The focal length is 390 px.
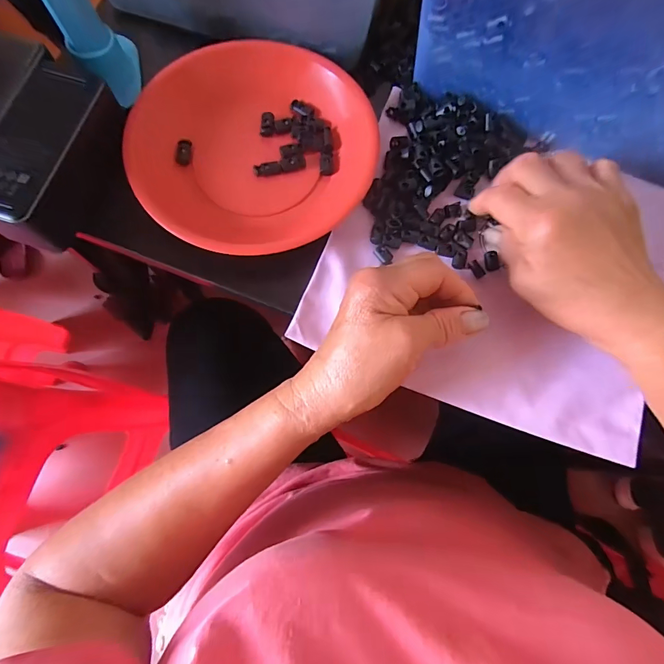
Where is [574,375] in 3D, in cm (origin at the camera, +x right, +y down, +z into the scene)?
(17.7, 3.2, 28.4)

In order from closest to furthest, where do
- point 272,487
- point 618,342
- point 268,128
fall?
point 618,342 → point 268,128 → point 272,487

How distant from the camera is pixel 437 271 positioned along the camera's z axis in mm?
239

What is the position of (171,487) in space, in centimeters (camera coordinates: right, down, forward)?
(-10.1, 9.8, 24.4)

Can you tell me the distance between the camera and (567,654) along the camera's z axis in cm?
17.7

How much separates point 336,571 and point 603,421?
0.22 m

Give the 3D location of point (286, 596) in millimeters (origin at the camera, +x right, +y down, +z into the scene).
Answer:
(-23, 132, 193)

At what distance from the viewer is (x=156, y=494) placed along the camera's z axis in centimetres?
24.5

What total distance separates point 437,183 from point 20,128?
12.18 inches

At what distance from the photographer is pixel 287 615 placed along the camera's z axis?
0.18m

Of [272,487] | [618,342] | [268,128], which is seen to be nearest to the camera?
[618,342]

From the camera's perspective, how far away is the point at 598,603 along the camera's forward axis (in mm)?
213

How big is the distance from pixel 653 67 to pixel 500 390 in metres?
0.23

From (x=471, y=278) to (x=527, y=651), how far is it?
229 mm

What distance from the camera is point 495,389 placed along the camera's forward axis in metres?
0.29

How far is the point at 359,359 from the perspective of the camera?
0.723ft

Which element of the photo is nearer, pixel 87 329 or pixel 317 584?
pixel 317 584

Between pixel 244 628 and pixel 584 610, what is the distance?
0.17 metres

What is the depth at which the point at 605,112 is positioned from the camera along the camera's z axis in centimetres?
28.9

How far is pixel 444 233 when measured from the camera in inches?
12.21

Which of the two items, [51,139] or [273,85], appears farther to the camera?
[273,85]

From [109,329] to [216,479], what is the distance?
964mm
